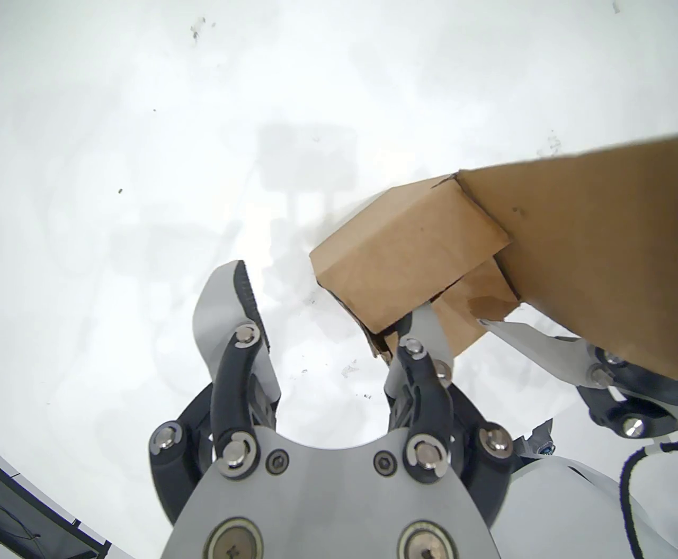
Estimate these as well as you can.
Give the depth of the spot at pixel <349, 327> relative to the camera. Report lengths in centimetres. Round it. Tell me briefly.
The spot at pixel <349, 327> sits 21 cm from the camera.
camera to the spot at pixel <428, 153> distance pls
Report lengths in centimetres. Round it. Answer in a sentence.
Judging by eye, the spot at pixel <428, 153> is 18 cm from the camera.
Of the spot at pixel <498, 314> and the carton at <413, 254>, which lies nearer to the camera? Answer in a sentence.
From the camera's viewpoint, the closer of the spot at pixel <498, 314> and the carton at <413, 254> is the carton at <413, 254>.
How far into the scene is the spot at pixel <385, 305>, counting from the camera? Report lengths in centimetres. Round it. Answer in a sentence.
Measured from the camera, the spot at pixel <385, 305> is 11 cm away.
what depth is the spot at pixel <174, 287> at
Report lengths in centimetres. Round it. Answer in a sentence.
In camera coordinates, the spot at pixel <174, 287> has a depth of 19 cm.
Say whether the spot at pixel <427, 374> is located less than 3 cm from the camera that shot this.
no
